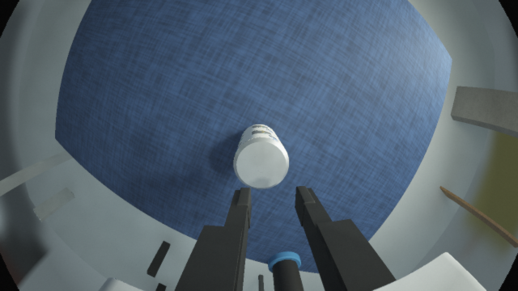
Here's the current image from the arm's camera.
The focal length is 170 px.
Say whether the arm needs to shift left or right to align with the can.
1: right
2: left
2
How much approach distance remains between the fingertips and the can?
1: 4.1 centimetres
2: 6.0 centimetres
2
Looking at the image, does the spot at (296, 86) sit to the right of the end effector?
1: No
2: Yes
2
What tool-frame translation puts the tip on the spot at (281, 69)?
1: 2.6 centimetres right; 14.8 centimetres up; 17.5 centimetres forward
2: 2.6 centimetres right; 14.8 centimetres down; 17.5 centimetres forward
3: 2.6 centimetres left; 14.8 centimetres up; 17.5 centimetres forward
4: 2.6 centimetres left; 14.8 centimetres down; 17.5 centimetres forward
1
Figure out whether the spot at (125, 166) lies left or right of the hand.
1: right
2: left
2
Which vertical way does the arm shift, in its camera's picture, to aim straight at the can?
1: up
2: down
1
